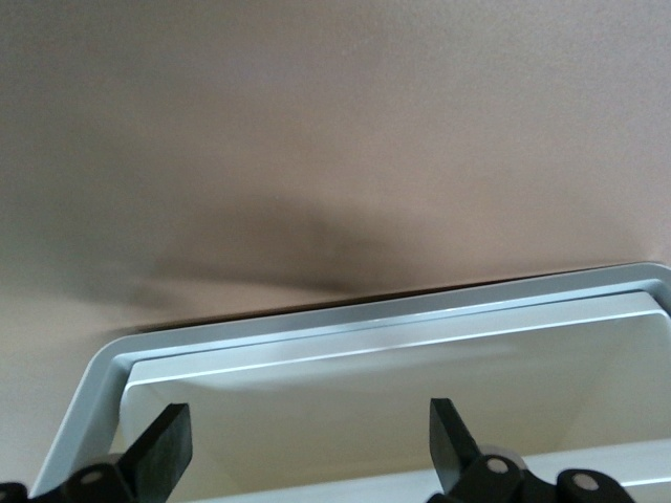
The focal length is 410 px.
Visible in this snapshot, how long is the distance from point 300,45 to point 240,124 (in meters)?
0.032

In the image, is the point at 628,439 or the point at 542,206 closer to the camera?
the point at 542,206

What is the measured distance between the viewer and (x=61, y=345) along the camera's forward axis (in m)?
0.212

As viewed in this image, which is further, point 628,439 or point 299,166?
point 628,439

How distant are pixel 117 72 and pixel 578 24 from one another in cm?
13.6

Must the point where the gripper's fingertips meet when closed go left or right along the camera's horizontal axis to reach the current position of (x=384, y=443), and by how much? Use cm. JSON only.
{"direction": "right", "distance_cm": 3.3}

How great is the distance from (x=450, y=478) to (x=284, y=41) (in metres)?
0.136

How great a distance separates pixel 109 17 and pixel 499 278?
7.11 inches

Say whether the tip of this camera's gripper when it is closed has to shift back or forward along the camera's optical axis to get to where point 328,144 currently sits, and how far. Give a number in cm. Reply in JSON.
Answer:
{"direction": "back", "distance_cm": 2.4}

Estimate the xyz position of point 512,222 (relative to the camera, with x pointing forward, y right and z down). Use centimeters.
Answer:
(17.0, 7.3, -1.4)

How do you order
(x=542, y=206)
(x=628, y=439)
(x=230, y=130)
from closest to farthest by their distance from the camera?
(x=230, y=130) < (x=542, y=206) < (x=628, y=439)

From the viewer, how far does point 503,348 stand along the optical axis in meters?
0.185

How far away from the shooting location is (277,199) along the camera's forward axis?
0.508ft

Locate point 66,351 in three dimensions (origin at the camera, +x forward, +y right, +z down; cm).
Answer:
(21.7, -14.6, 5.1)

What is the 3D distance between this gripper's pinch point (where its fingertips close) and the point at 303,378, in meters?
0.024

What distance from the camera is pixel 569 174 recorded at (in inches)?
6.07

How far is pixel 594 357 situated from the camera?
188 millimetres

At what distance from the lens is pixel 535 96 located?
0.132 metres

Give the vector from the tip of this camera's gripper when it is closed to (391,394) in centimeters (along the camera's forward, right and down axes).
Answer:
(2.9, 3.6, 0.4)

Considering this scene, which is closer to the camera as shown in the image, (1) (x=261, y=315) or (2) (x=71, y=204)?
(2) (x=71, y=204)

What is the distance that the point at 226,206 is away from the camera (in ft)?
0.512

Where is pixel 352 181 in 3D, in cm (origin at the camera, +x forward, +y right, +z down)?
(15.1, 0.5, -2.8)

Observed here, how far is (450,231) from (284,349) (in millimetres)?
91

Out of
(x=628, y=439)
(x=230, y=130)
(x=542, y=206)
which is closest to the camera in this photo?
(x=230, y=130)

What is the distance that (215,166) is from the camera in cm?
14.3

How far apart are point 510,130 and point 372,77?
0.172ft

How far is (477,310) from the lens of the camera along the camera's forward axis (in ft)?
0.614
